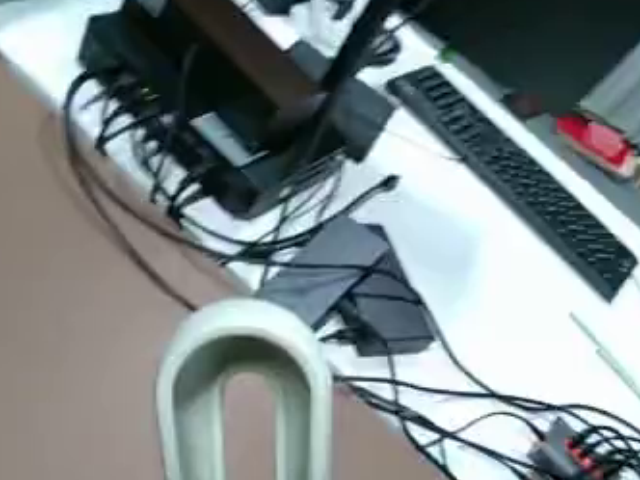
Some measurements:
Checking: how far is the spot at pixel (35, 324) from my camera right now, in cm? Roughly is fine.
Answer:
Roughly 58 cm
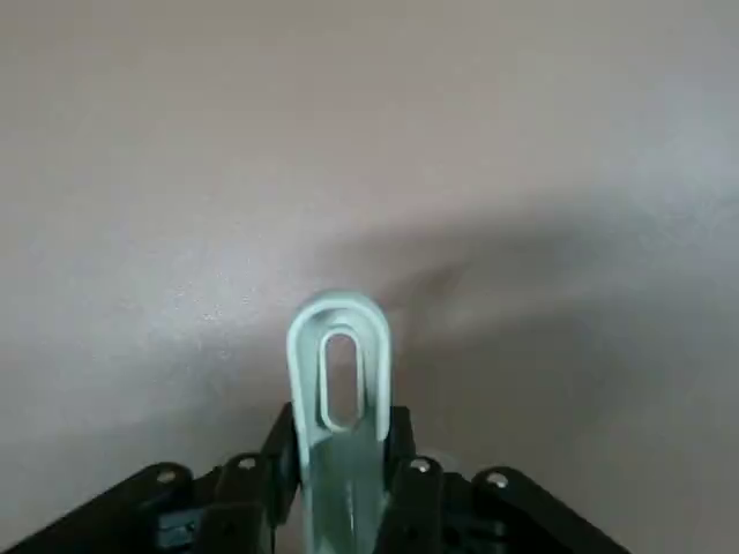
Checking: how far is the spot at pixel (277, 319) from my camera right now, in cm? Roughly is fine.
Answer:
Roughly 22 cm
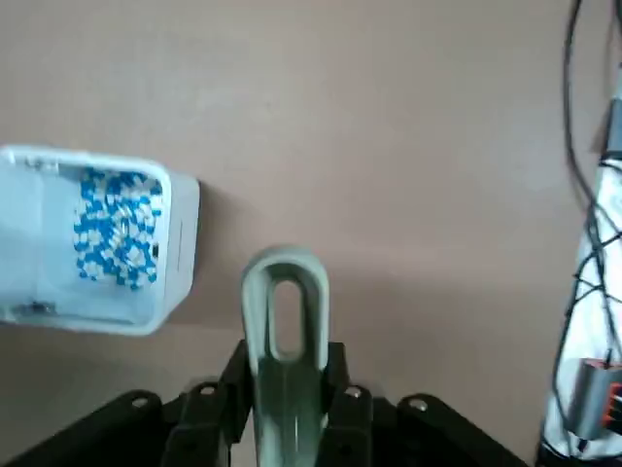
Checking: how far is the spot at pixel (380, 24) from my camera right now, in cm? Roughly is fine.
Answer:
Roughly 42 cm
